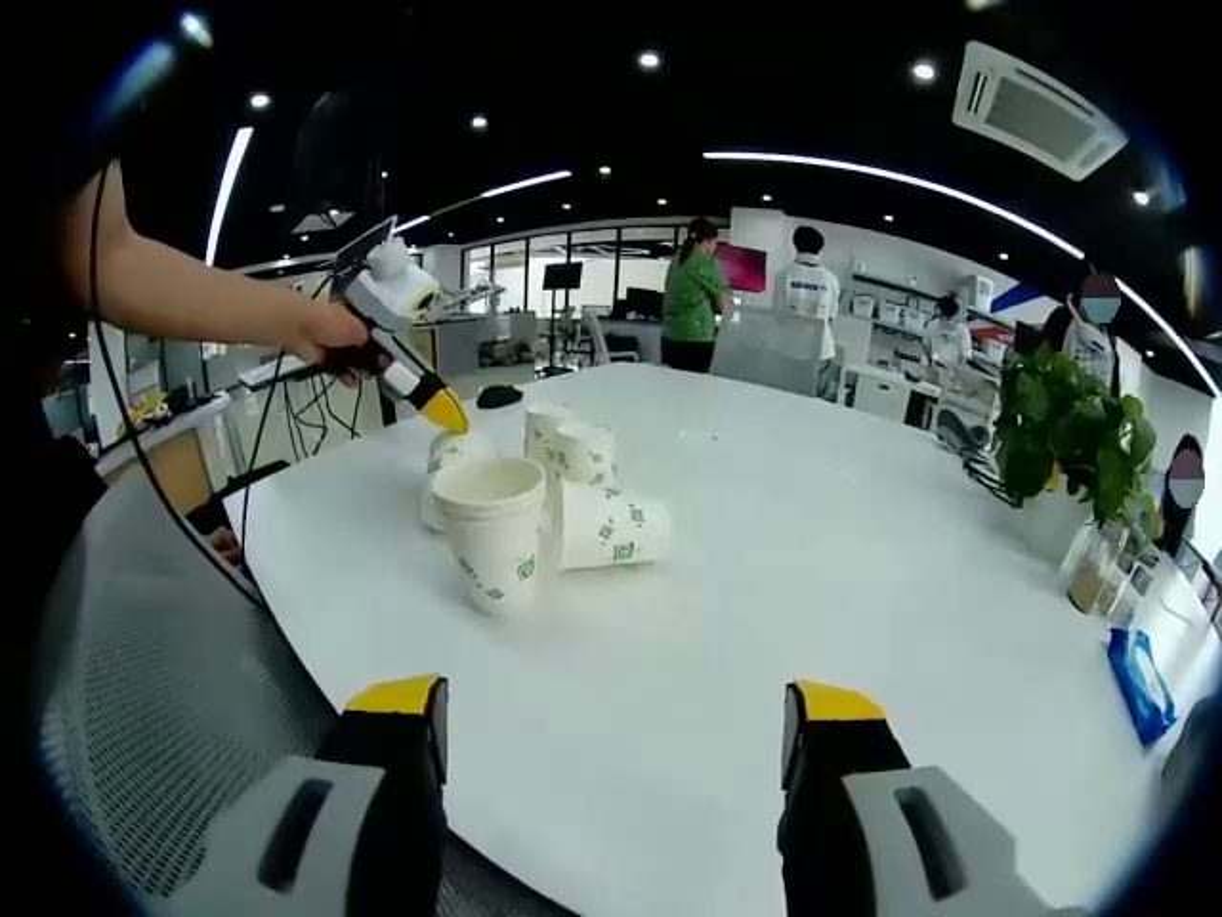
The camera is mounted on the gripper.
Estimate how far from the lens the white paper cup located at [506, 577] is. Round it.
Around 26 cm.
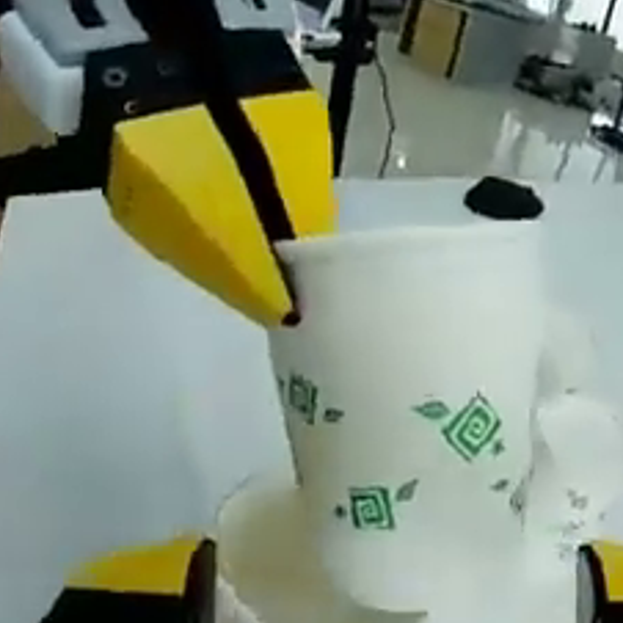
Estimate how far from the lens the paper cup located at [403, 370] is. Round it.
Around 11 cm.
